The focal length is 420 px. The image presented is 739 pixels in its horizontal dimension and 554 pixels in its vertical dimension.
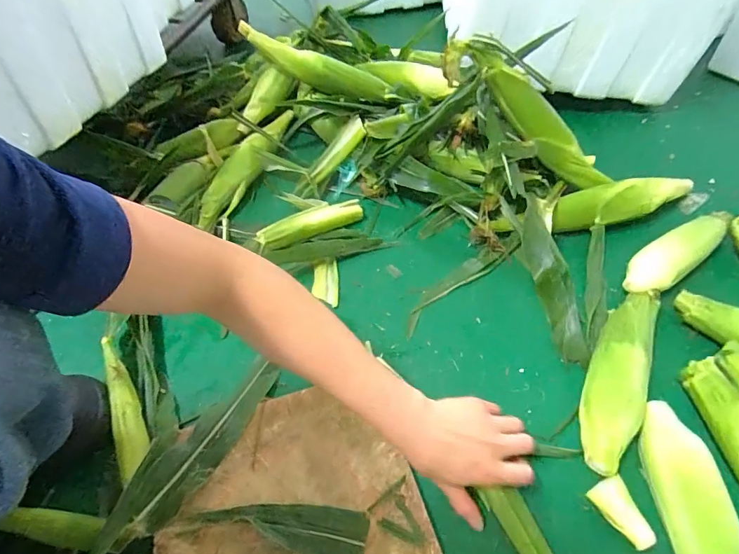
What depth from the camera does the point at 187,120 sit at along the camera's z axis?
2.813 feet

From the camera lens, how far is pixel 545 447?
0.45 m

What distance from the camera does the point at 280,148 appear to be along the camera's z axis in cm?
73.5

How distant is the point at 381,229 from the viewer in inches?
26.11

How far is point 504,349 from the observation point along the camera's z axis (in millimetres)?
533

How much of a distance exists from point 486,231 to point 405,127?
0.768ft

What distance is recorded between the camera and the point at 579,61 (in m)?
0.75

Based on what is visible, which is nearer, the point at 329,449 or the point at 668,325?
the point at 329,449

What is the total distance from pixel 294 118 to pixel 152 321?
0.48 meters

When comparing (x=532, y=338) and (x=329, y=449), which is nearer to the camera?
(x=329, y=449)

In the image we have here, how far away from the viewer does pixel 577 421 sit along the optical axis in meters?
0.46

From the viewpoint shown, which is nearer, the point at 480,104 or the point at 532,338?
the point at 532,338

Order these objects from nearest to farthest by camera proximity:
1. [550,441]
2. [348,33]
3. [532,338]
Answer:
[550,441] < [532,338] < [348,33]

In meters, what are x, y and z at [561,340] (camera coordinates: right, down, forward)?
(0.243, 0.080, 0.529)

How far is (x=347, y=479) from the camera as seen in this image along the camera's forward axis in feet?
1.42

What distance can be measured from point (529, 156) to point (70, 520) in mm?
709

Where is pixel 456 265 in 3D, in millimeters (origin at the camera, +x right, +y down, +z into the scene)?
(128, -17, 610)

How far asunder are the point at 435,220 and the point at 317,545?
1.537 ft

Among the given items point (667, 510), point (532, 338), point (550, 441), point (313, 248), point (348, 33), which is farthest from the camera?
point (348, 33)

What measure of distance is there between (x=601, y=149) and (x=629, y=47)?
187mm

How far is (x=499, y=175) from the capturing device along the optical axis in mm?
585

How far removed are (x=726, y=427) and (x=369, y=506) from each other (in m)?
0.37

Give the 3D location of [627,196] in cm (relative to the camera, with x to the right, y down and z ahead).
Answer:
(38.2, -12.0, 61.6)
